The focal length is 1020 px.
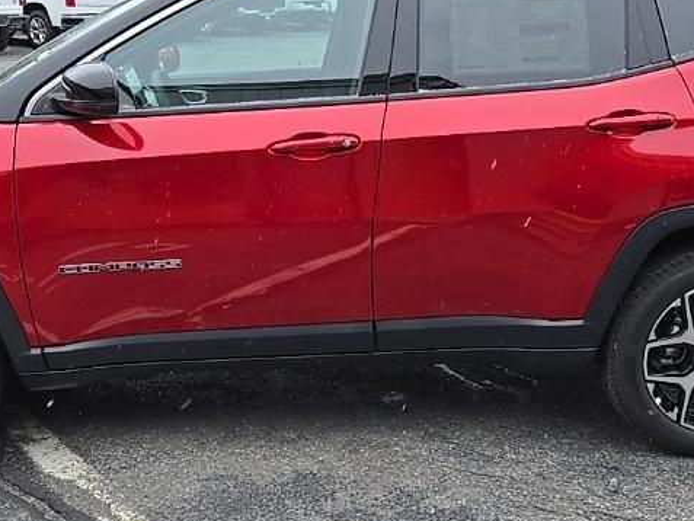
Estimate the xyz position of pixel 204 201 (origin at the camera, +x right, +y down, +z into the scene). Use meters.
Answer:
(-0.46, -0.19, 3.25)

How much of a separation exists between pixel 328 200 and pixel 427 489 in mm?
1027

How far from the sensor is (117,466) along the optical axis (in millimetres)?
3543

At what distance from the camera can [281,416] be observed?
3964mm

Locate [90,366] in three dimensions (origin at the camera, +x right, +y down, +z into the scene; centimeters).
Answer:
(-87, 36, 342)

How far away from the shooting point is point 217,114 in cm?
329

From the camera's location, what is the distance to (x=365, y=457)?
3632 mm

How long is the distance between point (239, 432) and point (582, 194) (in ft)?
5.03

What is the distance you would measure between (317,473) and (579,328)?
104 cm

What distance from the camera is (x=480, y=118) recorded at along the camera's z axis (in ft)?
10.9

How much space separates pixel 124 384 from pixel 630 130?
2275 millimetres

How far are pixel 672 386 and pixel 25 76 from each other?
8.11 feet

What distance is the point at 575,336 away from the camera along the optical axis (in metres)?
3.55

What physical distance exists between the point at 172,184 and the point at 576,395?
6.58 ft

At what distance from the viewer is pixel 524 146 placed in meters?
3.32

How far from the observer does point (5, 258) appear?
325 centimetres

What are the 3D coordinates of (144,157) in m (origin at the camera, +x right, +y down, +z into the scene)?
(-0.64, -0.33, 3.21)

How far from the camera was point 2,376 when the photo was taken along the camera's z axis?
11.4 feet
